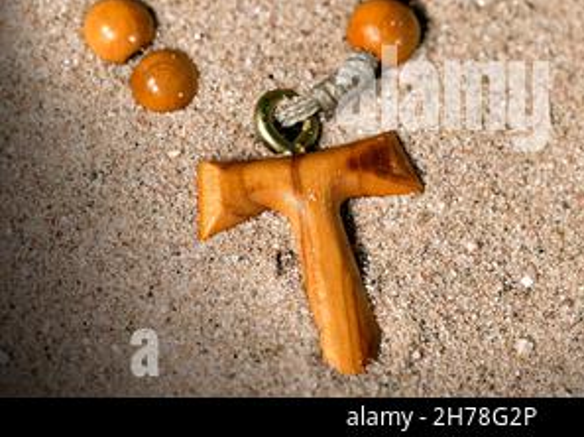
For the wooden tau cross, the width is 2.3 cm.
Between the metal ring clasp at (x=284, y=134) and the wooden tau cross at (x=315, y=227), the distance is 1.1 cm.
